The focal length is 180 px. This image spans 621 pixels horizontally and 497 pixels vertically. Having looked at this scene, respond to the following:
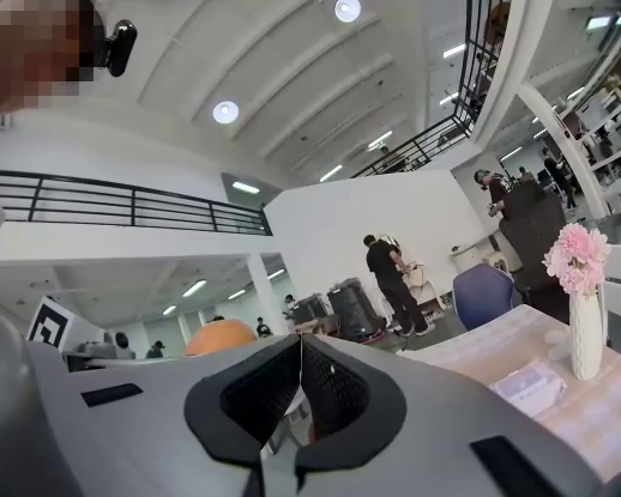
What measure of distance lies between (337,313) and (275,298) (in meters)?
1.24

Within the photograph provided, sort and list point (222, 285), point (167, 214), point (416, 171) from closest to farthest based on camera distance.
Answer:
1. point (167, 214)
2. point (416, 171)
3. point (222, 285)

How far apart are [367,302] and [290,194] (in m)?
2.67

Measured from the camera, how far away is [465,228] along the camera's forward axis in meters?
2.44

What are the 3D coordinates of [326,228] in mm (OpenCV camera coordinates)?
(314, -393, 3475)

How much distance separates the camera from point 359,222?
3.23 metres

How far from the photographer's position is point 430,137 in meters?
3.85

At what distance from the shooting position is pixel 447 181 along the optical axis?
102.48 inches

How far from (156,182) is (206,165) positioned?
1.38 m

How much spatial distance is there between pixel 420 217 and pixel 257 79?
15.192 feet

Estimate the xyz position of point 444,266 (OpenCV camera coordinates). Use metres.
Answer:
(2.137, 0.288, 2.565)

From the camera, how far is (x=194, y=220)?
2.81m

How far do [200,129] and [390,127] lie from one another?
6.45 metres

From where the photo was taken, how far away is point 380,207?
308.0 cm

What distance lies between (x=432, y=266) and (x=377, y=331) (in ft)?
4.43

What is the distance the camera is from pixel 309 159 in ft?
20.48

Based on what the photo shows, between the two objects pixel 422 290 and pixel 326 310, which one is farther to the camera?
pixel 326 310

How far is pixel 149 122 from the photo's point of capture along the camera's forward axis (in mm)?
2614

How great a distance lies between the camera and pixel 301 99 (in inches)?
162.93

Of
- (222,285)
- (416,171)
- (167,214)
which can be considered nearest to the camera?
(167,214)

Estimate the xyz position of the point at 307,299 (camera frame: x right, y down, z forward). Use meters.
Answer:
(-0.047, 0.910, 3.128)

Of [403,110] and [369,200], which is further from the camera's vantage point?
[403,110]

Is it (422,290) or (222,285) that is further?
(222,285)
